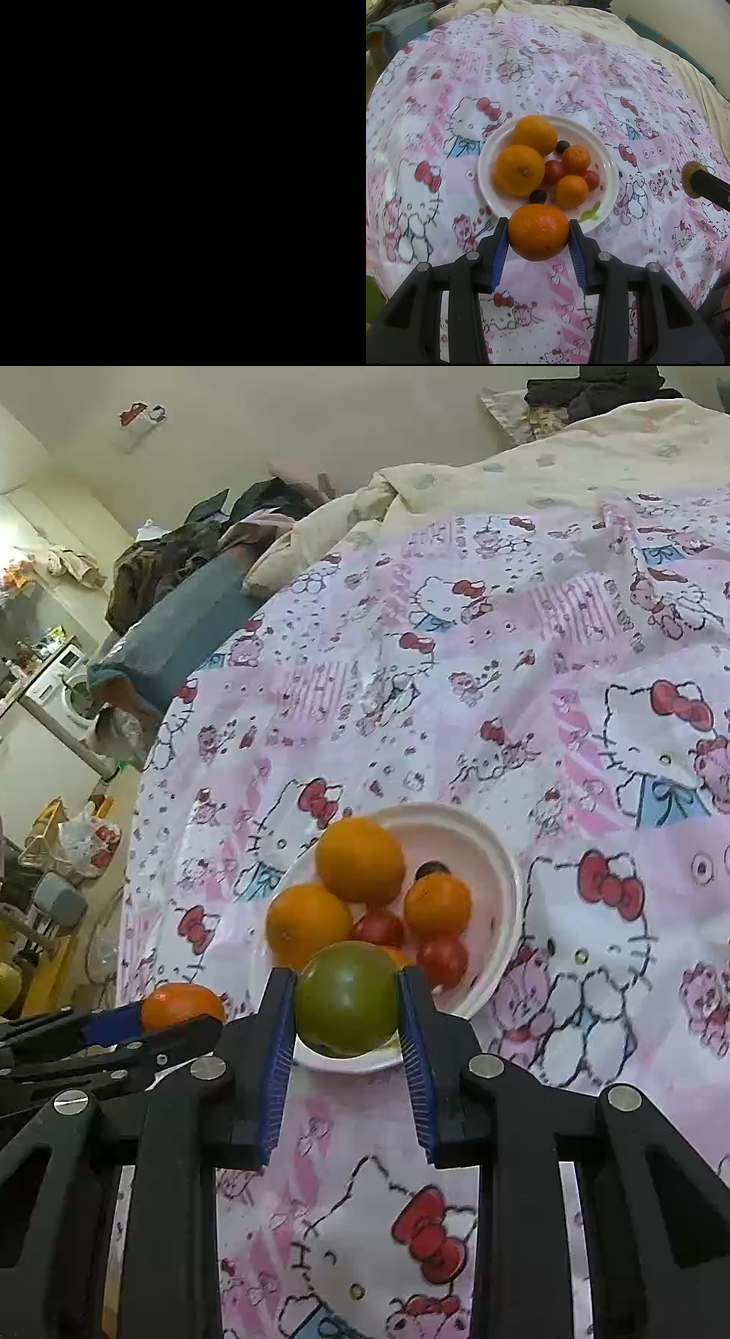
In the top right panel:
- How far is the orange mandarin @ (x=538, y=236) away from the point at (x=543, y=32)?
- Approximately 67.4cm.
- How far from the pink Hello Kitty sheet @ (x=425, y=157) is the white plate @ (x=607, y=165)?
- Close to 26.9cm.
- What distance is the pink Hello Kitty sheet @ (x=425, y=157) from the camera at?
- Roughly 19.3cm.
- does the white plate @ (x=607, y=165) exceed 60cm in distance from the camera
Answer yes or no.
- No
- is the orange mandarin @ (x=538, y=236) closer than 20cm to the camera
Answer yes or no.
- Yes
